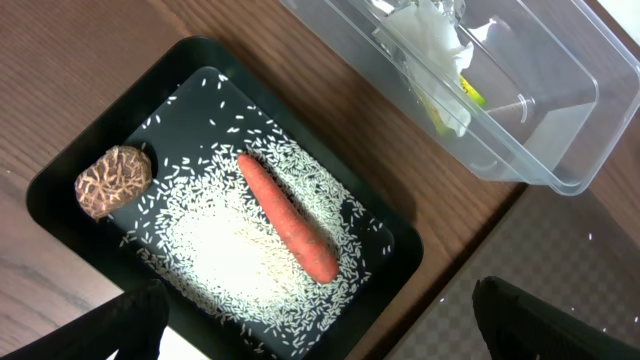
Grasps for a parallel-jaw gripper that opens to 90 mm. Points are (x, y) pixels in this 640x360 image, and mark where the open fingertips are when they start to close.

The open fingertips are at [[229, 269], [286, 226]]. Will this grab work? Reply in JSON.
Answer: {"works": false, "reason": "finger_hits_object"}

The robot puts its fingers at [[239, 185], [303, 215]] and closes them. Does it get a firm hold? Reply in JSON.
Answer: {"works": false, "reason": "finger_hits_object"}

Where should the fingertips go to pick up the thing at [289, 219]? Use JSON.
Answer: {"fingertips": [[263, 234], [306, 202]]}

